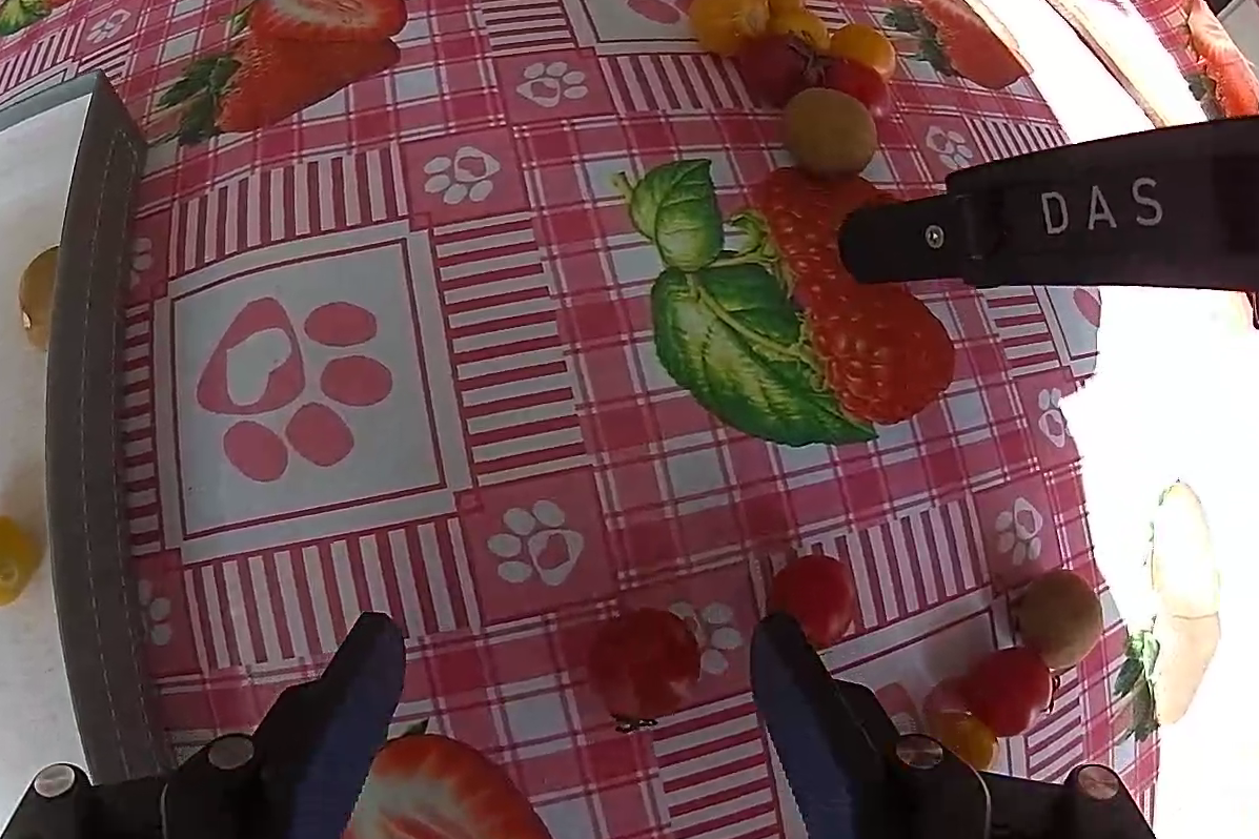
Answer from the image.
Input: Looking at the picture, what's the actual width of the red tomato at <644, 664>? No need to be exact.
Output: 0.02 meters
